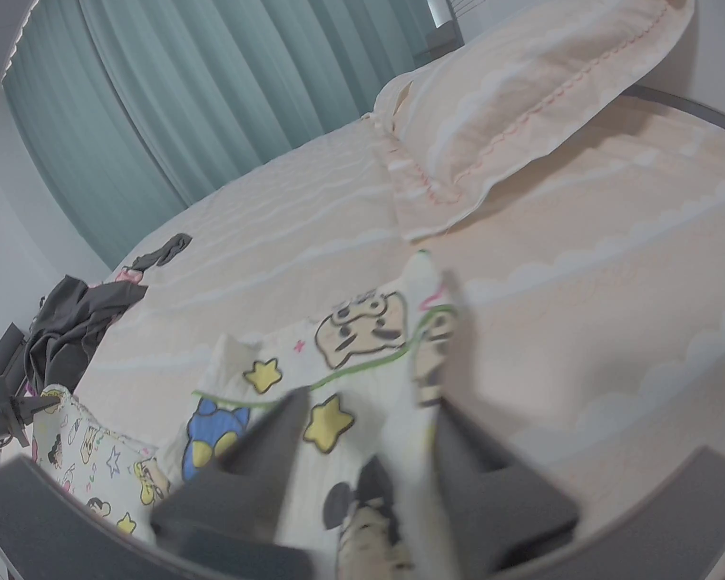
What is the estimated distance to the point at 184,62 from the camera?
76.4 centimetres

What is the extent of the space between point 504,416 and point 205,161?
166.8 cm

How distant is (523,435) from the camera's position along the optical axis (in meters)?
0.073

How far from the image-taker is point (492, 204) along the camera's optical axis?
16.2 cm

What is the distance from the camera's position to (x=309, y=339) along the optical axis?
0.444ft

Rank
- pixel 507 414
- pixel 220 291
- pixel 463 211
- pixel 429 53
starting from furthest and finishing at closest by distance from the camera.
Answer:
1. pixel 429 53
2. pixel 220 291
3. pixel 463 211
4. pixel 507 414

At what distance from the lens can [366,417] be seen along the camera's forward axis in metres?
0.094

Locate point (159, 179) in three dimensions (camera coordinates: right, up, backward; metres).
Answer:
(-1.343, 0.693, -1.207)

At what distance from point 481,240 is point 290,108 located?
1.311 meters

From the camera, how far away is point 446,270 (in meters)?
0.139

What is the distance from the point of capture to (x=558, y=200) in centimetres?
13.9

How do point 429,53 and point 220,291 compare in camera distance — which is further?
point 429,53

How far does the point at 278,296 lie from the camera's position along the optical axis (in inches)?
7.09

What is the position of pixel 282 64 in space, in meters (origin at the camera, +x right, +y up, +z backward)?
(-0.386, 1.076, -0.857)

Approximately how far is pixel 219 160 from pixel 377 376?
1563 millimetres

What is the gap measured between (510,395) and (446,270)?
0.253ft

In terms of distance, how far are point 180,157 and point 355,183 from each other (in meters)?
1.548

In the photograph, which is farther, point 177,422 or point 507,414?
point 177,422

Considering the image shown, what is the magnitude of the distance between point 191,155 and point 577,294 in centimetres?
172.5

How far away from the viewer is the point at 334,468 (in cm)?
8.4

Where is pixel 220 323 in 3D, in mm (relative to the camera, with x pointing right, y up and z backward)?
(-118, -30, -187)

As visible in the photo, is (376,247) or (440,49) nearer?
(376,247)

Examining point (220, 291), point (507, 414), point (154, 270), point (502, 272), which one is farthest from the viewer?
point (154, 270)
